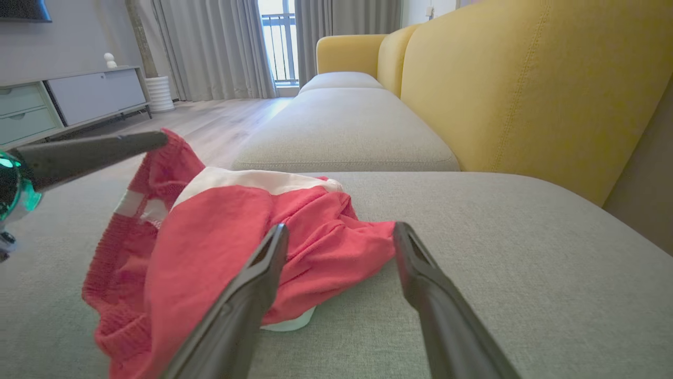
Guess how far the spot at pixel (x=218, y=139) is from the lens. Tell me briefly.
Maybe 1939 millimetres.

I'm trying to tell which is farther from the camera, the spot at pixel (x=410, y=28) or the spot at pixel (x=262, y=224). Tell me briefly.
The spot at pixel (x=410, y=28) sits farther back.

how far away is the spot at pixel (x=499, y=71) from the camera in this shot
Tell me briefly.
Its depth is about 496 millimetres.

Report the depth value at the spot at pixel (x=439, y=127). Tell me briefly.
About 797 millimetres.

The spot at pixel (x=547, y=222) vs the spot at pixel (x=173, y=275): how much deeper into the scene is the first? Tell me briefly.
Approximately 152 millimetres.

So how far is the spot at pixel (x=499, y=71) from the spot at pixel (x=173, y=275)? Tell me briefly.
Best guess: 622 millimetres.

